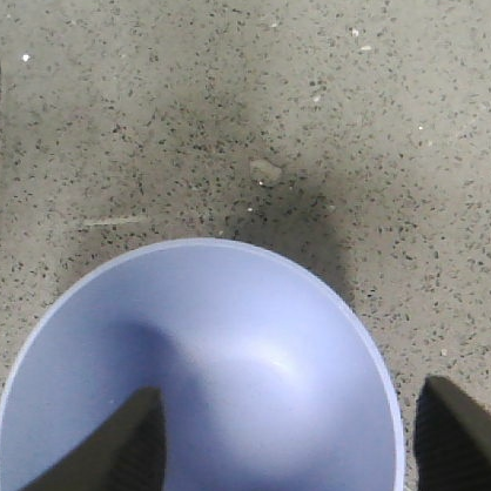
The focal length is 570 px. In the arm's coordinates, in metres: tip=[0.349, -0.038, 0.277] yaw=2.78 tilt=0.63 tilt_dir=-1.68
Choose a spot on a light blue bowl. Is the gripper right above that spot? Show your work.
Light blue bowl: pixel (284, 436)
Going straight down, the gripper lands at: (348, 418)
Gap right in the picture ≈ -0.032 m
Gap up in the picture ≈ -0.007 m
Picture right, in the arm's axes = (cos(yaw), sin(yaw)) = (cos(2.78), sin(2.78)) = (-0.935, 0.354)
Picture up, in the arm's axes = (-sin(yaw), cos(yaw)) = (-0.354, -0.935)
Move = gap right × picture right + gap up × picture up = -0.032 × (-0.935, 0.354) + (-0.007) × (-0.354, -0.935) = (0.032, -0.005) m
Target = tip + move = (0.349, -0.038) + (0.032, -0.005) = (0.381, -0.043) m
Distance to move = √(0.032² + (-0.005)²) = 0.032 m
Lined up (within 0.02 m)? 0.032 ≥ 0.02, so no
